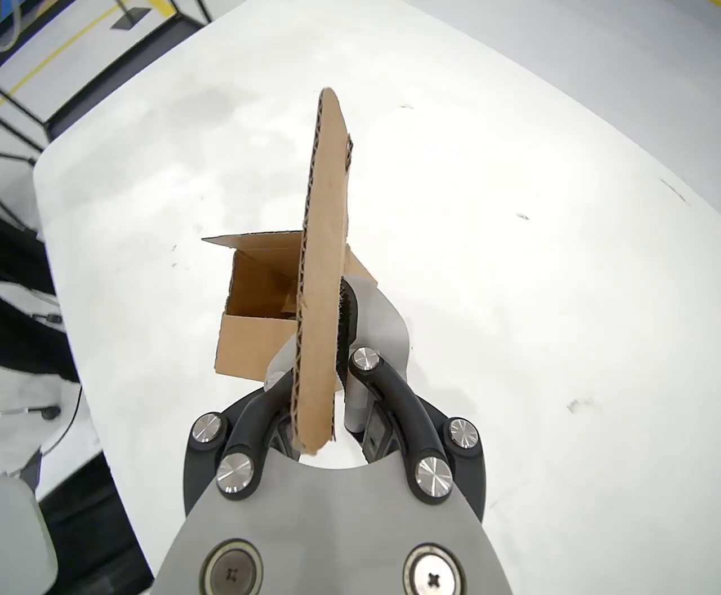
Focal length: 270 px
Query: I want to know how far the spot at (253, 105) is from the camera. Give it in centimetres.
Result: 33.6
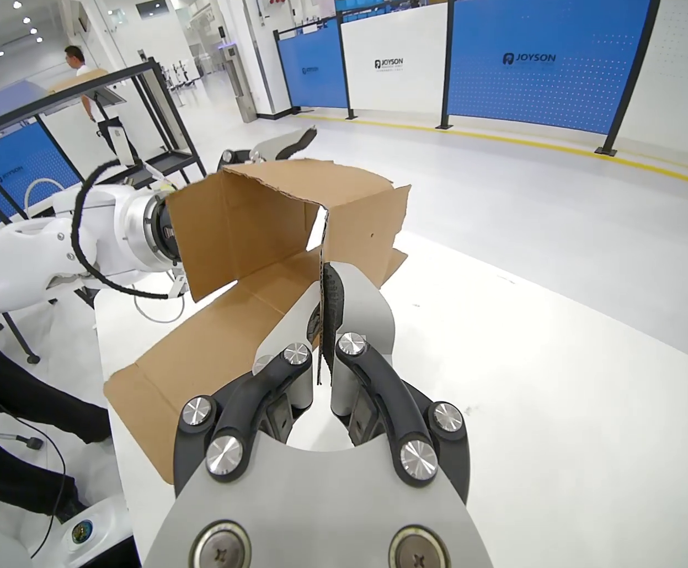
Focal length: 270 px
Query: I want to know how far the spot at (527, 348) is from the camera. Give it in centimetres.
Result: 34.2
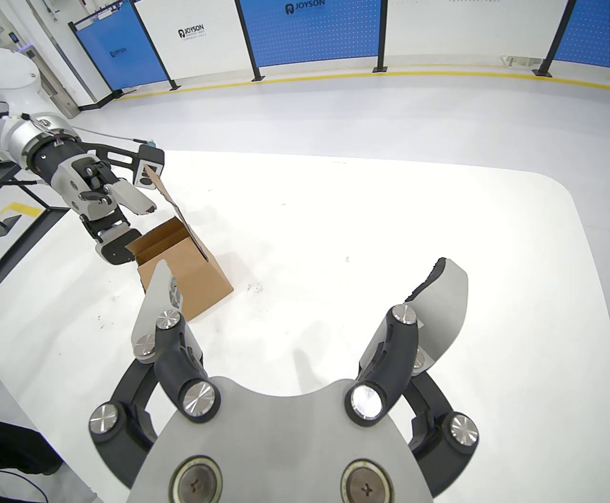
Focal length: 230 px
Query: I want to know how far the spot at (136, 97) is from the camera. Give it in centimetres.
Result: 331.4
